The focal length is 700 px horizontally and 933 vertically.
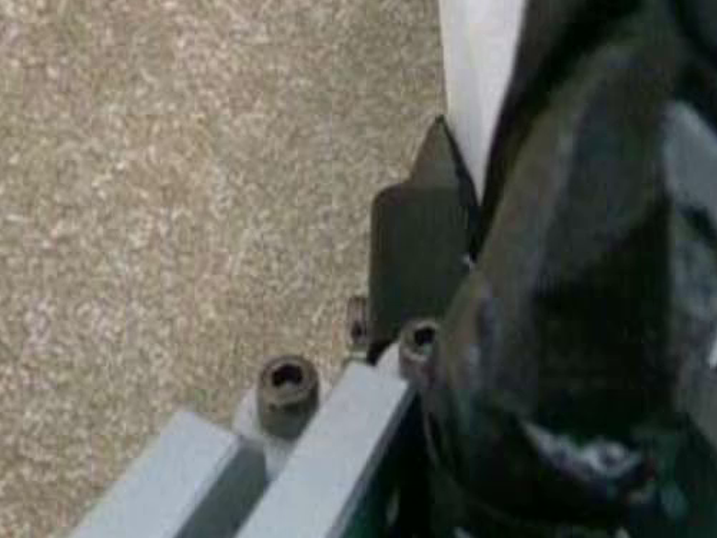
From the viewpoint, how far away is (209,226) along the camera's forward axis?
0.908 ft

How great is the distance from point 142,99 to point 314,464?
0.662 ft

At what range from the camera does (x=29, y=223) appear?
24.9 cm

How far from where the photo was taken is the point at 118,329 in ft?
0.890

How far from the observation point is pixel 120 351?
0.274m

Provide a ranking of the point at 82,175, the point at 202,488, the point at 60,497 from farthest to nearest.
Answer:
the point at 60,497 → the point at 82,175 → the point at 202,488

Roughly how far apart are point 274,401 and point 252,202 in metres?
0.193

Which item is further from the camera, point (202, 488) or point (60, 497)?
point (60, 497)

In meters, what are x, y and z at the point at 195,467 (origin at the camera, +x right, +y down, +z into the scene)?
(-0.017, 0.016, 0.077)

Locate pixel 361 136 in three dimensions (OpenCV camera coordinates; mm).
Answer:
(1, -42, 294)

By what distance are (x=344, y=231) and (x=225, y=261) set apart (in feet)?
0.169

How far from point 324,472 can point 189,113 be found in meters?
0.205

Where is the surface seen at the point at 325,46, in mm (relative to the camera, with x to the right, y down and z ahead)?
(-14, -68, 278)

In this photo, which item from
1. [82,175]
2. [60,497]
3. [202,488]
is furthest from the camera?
[60,497]

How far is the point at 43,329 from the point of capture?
26.0 centimetres

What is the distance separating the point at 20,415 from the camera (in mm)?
264

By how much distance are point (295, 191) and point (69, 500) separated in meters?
0.124

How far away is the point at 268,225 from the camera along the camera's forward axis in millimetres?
287

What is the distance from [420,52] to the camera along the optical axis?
0.971 feet

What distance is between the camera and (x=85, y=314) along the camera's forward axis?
0.265m

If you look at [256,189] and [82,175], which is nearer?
[82,175]

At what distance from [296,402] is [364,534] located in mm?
21
